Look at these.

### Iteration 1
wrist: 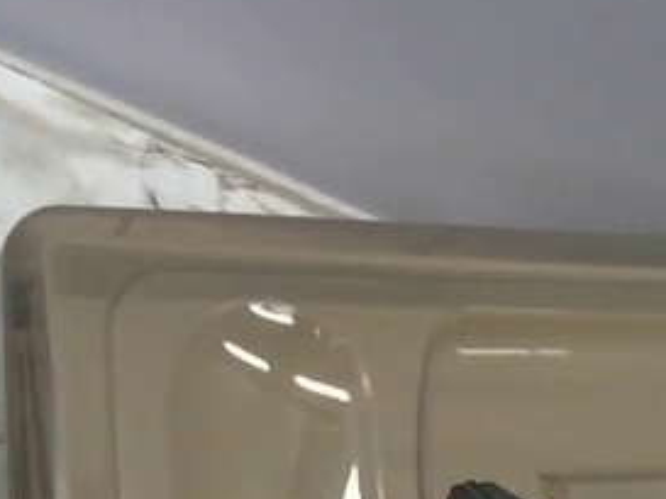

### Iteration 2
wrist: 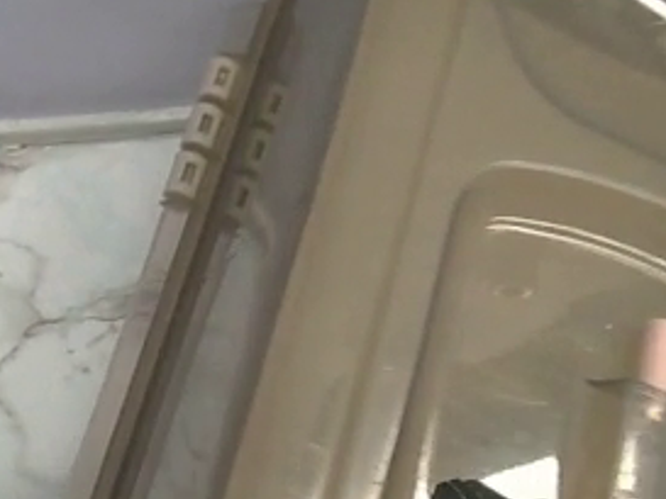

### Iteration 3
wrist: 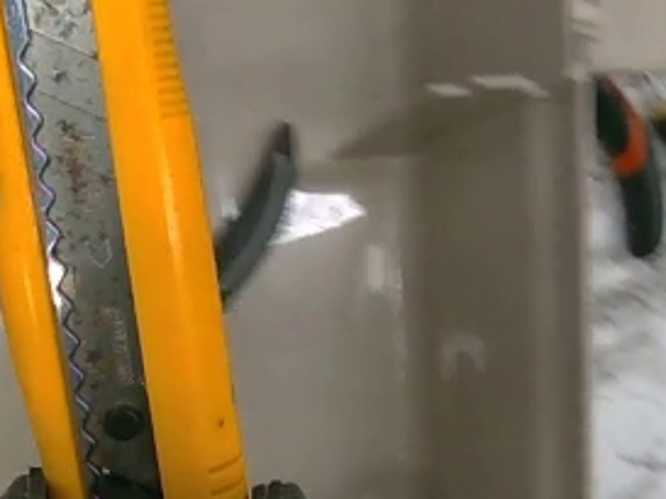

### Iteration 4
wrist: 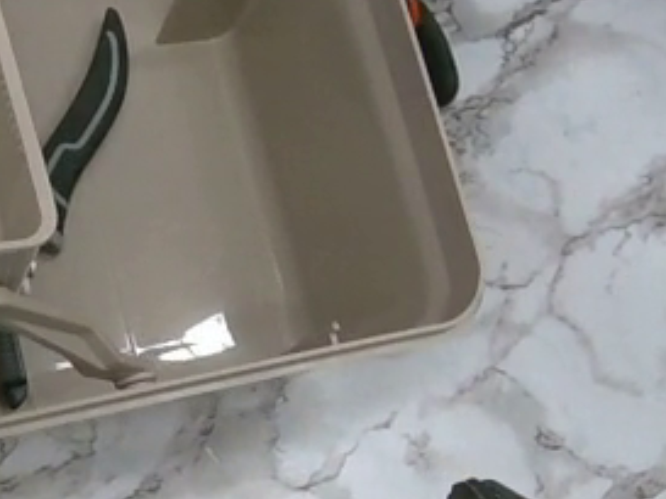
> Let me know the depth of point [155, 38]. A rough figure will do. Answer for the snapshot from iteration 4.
401 millimeters
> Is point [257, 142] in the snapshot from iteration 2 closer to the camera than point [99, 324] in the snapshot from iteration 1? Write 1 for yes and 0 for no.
0
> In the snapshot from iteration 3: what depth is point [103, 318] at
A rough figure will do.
126 millimeters
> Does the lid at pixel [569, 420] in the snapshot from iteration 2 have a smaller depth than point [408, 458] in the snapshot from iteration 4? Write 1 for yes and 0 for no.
1
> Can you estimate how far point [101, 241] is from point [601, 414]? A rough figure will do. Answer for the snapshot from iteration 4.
228 millimeters
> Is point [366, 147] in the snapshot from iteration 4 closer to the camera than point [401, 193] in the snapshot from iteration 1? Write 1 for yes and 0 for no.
1
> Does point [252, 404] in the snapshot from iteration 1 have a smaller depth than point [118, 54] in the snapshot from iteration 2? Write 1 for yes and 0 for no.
1
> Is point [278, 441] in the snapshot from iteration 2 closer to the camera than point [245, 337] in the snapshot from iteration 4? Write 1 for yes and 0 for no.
1
